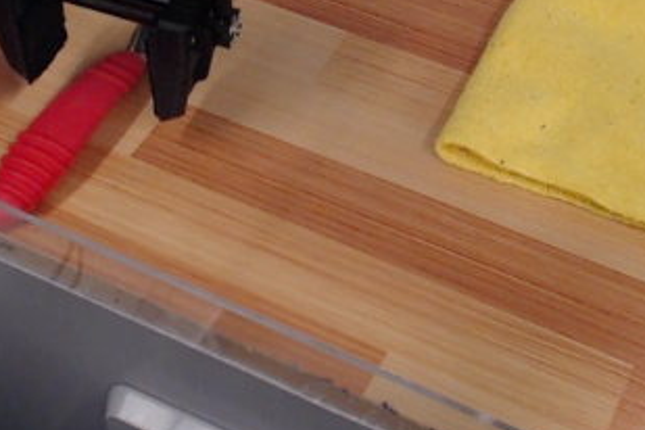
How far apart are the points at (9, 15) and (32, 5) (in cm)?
1.6
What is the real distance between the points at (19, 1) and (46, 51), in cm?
3.4
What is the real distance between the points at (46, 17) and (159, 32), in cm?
6.6
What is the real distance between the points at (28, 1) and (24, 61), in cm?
2.4
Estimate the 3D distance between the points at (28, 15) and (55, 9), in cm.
1.9
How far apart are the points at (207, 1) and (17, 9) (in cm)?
6.8
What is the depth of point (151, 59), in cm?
42.3
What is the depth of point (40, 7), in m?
0.450
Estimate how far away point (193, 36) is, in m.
0.418
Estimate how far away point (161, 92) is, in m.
0.435
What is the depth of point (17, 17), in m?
0.436
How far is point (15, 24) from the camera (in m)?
0.435
